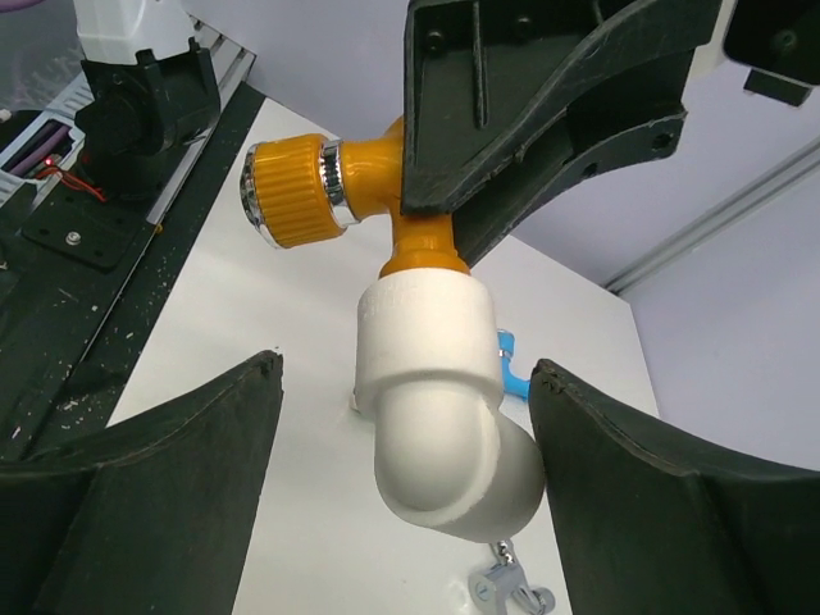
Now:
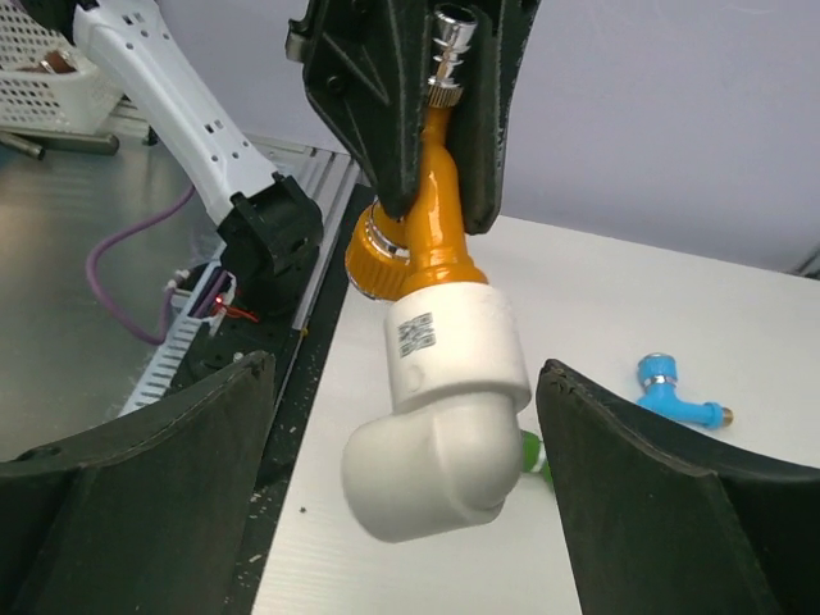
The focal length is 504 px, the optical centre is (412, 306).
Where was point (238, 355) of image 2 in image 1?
[76, 238]
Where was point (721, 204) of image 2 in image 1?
[572, 213]
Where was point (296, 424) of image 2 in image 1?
[134, 330]
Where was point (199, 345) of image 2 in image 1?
[17, 210]
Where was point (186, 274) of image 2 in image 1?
[6, 116]
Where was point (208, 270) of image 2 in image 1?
[38, 121]
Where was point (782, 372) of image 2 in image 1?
[584, 365]
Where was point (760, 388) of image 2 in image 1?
hidden
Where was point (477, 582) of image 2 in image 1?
[313, 517]
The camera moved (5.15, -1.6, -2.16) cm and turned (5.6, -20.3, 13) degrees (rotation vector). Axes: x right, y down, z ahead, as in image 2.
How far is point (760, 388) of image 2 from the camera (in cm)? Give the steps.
Same point in image 1: hidden, so can't triangulate
Estimated depth ≈ 57.3 cm
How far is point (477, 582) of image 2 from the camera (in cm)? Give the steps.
Same point in image 1: (313, 517)
Lens distortion: small
Without the rotation = (313, 517) rotated by (-5.6, 20.3, -13) degrees = (551, 578)
Disparity in x = 551 - 477 = 74 px
Pixels from centre = 551 - 412 = 139 px
Depth = (focal length * move right - pixels from centre * move ahead) / disparity = (504 * 5.15 - 139 * (-2.16)) / 74 = (2595.6 - (-300.24)) / 74 = 2895.84 / 74 = 39.1 cm
